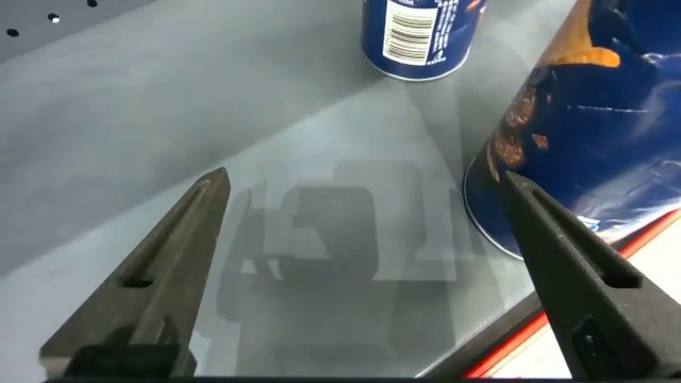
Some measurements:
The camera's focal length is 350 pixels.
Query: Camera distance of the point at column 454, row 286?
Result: 6.2 inches.
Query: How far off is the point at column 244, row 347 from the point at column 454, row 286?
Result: 3.8 inches.
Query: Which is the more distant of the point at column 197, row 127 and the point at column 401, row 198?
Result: The point at column 197, row 127.
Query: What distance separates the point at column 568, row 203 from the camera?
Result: 4.7 inches.
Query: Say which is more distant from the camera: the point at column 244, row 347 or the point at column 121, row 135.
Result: The point at column 121, row 135.
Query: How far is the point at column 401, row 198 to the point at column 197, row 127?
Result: 5.0 inches.
